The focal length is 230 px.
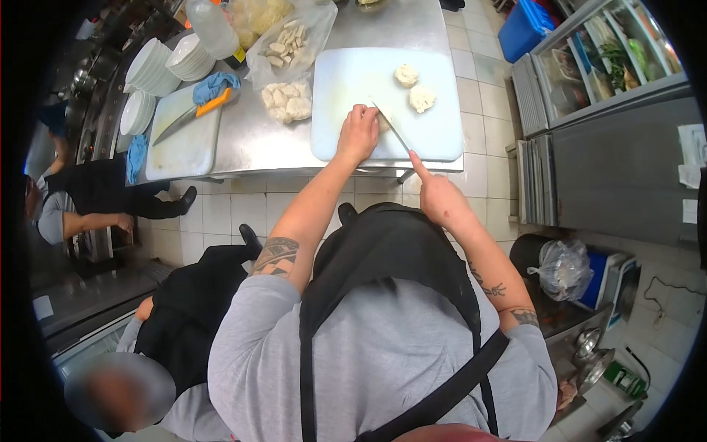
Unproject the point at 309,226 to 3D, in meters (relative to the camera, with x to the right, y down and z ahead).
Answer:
(-0.096, 0.013, 0.354)

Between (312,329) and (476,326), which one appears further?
(476,326)

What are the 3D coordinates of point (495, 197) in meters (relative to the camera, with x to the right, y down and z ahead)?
(0.831, -0.138, 1.335)

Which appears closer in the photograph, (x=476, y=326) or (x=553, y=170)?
(x=476, y=326)

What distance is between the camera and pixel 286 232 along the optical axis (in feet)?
1.09

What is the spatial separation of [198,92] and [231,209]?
1030 mm

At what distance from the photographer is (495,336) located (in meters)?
0.22

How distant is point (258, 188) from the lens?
1374 millimetres

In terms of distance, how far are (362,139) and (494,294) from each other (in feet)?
1.34

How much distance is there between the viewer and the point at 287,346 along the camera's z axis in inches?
6.59

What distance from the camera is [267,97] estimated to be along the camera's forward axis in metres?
0.47

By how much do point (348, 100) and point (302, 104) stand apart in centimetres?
11.9

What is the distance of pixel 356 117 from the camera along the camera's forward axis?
0.47 m

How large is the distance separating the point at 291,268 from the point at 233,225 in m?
1.36

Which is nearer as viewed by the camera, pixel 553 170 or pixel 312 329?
pixel 312 329

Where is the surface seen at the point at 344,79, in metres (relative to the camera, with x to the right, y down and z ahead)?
(-0.067, -0.363, 0.512)

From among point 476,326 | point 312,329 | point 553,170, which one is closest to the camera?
point 312,329

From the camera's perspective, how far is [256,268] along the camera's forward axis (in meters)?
0.28

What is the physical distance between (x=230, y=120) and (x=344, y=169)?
414 millimetres

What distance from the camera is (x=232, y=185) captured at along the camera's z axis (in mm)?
1347

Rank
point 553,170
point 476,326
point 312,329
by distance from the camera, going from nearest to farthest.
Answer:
point 312,329
point 476,326
point 553,170

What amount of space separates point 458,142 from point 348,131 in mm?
281

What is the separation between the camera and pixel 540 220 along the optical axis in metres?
1.04
